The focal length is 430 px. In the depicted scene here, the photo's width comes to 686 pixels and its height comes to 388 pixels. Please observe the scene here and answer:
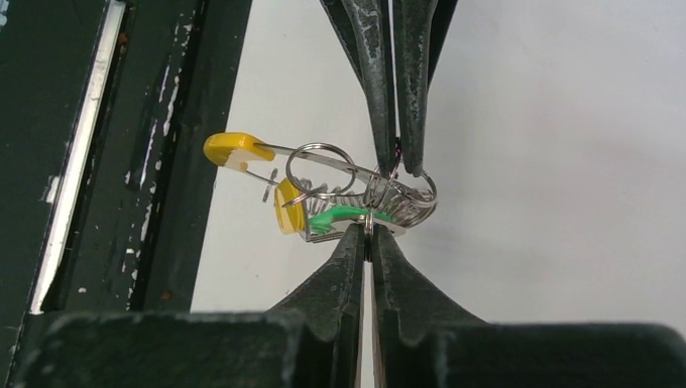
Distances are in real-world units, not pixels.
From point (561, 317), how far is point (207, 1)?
0.43 m

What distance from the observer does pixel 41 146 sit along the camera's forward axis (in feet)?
1.02

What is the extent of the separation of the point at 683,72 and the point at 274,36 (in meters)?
0.48

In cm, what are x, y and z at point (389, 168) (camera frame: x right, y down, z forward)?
(1.4, -0.7, 12.4)

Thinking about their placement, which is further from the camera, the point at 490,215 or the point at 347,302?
the point at 490,215

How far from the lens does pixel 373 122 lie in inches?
4.63

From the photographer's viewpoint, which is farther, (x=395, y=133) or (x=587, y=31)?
(x=587, y=31)

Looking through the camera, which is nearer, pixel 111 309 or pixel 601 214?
pixel 111 309

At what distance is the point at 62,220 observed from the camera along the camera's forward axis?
31.0 centimetres

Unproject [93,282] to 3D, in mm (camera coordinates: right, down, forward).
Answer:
(-172, 61, 311)

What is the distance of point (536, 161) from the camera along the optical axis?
419mm

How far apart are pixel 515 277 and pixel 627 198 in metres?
0.17

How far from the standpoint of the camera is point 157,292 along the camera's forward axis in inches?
12.89

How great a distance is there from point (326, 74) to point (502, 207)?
20.5 centimetres

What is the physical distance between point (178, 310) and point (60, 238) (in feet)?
0.31

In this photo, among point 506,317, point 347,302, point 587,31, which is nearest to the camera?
point 347,302

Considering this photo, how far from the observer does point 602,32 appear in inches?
18.06

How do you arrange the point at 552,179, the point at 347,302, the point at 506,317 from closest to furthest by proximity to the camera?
1. the point at 347,302
2. the point at 506,317
3. the point at 552,179

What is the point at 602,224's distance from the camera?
0.43 m

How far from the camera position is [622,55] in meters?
0.46

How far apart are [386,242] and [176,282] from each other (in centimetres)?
25.4

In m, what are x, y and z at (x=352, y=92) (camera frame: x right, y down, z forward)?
(0.009, -0.089, 0.378)

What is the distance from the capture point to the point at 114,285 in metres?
0.31
